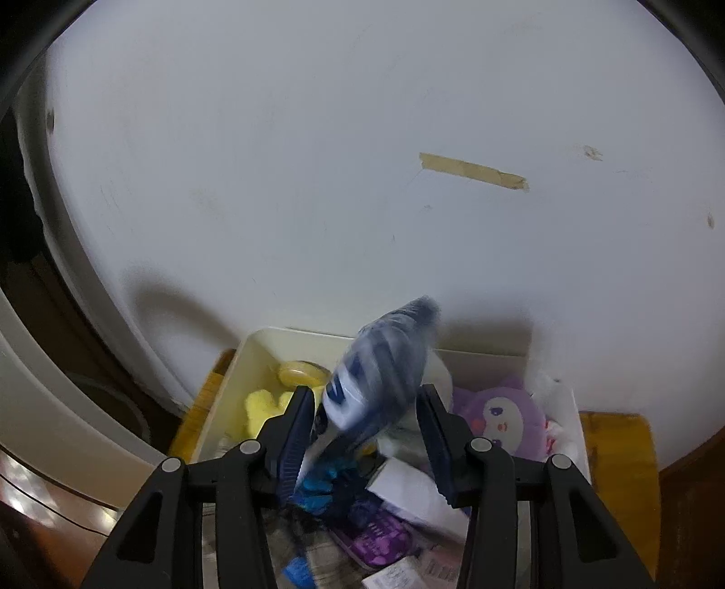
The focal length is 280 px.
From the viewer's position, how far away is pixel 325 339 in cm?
25.1

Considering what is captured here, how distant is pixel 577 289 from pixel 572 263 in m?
0.025

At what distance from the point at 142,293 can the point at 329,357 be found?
0.913 feet

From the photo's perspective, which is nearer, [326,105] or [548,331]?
[326,105]

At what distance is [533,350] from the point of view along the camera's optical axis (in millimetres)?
212

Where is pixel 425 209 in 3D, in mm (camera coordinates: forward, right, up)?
(157, 36, 61)

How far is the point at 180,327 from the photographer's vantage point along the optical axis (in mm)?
317

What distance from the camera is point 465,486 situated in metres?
0.062

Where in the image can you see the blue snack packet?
(380, 380)

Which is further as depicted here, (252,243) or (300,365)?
(300,365)

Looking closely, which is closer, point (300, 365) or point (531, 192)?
point (531, 192)

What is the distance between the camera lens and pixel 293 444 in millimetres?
79

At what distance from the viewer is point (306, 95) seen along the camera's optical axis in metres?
0.121

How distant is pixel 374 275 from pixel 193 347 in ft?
0.973

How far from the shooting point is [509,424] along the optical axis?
196 mm

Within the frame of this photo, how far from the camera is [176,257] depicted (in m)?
0.230

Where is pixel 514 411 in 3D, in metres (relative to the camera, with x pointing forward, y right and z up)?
(0.202, 0.127, -0.084)

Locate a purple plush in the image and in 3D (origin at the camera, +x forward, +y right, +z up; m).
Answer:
[499,417], at (0.203, 0.113, -0.087)

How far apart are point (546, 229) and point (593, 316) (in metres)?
0.096
